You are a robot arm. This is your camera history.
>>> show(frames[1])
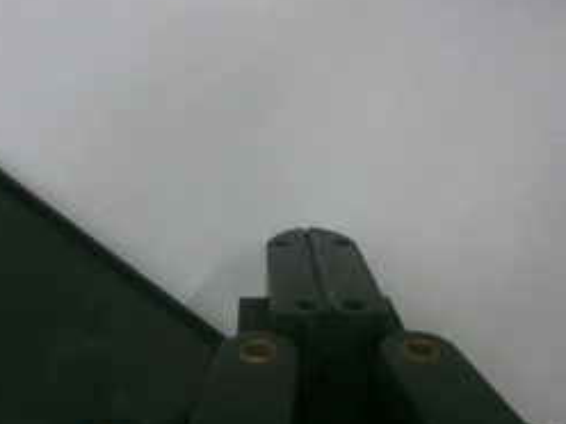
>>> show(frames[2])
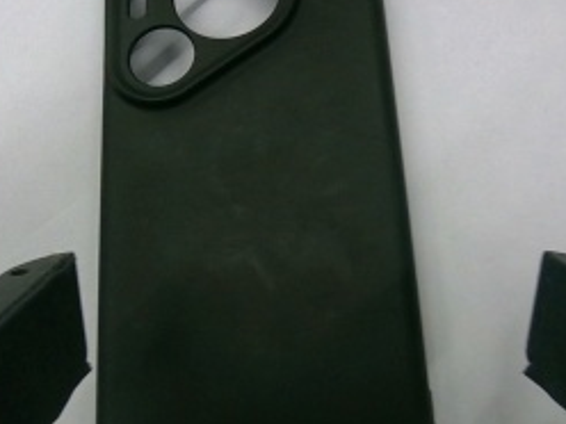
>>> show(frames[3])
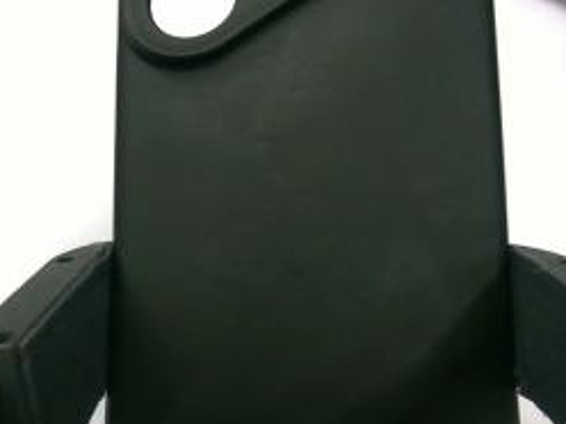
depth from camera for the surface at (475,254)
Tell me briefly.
Roughly 3.4 in from the viewpoint.

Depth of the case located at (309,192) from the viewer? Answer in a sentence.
That's 3.6 in.

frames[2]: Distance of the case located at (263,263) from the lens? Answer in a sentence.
It's roughly 4.9 in from the lens.

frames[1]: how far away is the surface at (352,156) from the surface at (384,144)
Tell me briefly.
Somewhere around 0.4 in.

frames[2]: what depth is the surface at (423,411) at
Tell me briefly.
4.5 in or so.

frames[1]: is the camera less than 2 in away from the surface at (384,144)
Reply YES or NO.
NO

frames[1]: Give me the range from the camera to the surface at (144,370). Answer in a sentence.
It's 3.8 in away.

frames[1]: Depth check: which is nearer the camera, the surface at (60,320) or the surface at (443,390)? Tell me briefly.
Going with the surface at (443,390).

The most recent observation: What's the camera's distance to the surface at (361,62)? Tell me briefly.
Depth: 3.6 in.

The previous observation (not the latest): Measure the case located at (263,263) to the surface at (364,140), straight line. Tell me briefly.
Somewhere around 1.6 in.

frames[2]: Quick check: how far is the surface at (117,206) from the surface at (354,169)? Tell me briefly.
Straight line: 2.5 in.

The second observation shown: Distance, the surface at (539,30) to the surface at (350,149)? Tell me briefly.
Straight line: 2.7 in.

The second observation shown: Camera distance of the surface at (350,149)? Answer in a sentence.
I'd estimate 5.1 in.

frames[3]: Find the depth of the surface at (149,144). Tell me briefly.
Somewhere near 3.6 in.

